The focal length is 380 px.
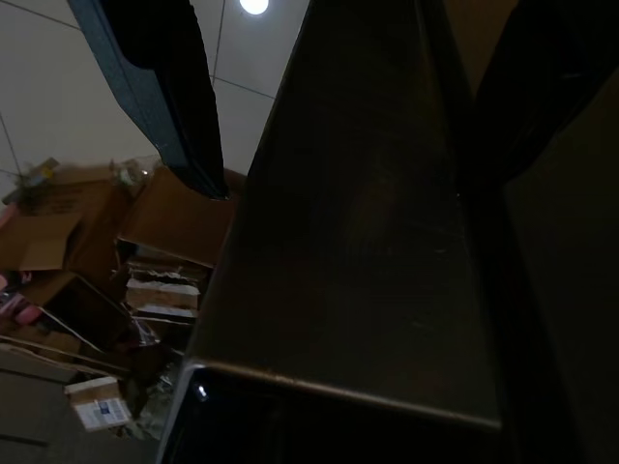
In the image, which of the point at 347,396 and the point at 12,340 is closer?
the point at 347,396

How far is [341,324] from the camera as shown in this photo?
6.9cm

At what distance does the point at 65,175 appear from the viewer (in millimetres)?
992

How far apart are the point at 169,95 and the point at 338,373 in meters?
0.058

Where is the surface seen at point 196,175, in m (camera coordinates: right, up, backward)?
(-0.027, 0.015, -0.090)

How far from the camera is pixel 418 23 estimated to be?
140mm

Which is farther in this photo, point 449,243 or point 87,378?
point 87,378

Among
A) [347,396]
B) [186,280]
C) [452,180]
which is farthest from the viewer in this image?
[186,280]

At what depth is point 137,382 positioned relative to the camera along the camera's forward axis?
3.243 ft

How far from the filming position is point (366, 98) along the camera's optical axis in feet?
0.361

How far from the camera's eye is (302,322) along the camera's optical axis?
0.068 metres

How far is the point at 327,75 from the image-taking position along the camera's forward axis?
0.113 metres

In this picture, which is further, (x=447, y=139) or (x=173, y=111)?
(x=447, y=139)

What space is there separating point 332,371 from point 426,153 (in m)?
0.062

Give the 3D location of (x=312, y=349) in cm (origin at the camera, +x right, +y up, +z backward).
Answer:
(0.1, -1.9, -6.6)

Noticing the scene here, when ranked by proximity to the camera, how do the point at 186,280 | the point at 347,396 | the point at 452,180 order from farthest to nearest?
the point at 186,280
the point at 452,180
the point at 347,396

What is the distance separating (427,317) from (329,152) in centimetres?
4.6

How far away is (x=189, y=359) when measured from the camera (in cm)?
6.3

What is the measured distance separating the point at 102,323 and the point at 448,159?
1004 mm

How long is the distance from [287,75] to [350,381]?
3.37 inches

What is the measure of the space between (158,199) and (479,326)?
0.928 m

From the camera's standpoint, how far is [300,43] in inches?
4.82

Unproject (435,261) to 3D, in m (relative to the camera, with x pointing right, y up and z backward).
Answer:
(0.026, -0.005, -0.079)
